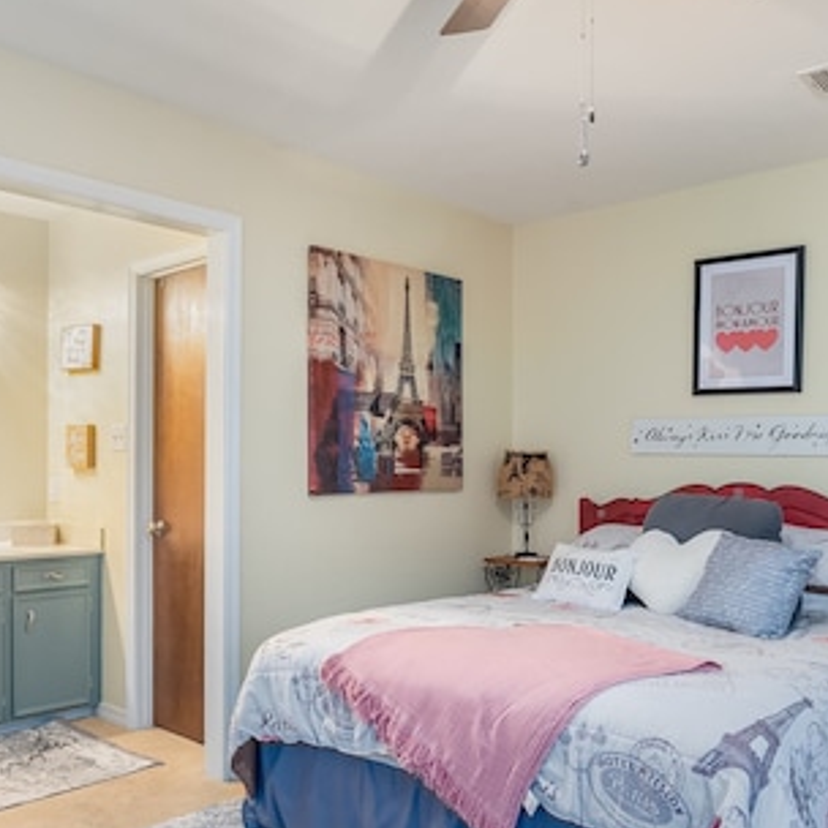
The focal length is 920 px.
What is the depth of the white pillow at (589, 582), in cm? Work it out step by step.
Edges: (540, 577), (631, 577)
Physical size ~ 34.6 cm
Size in pixels = 631 - 540 = 91 px
Depth = focal length * physical size / size in pixels = 920 * 34.6 / 91 = 349.8 cm
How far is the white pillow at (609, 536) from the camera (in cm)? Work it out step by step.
Edges: (578, 534), (640, 534)
Physical size ~ 26.8 cm
Size in pixels = 640 - 578 = 62 px
Depth = focal length * physical size / size in pixels = 920 * 26.8 / 62 = 397.7 cm
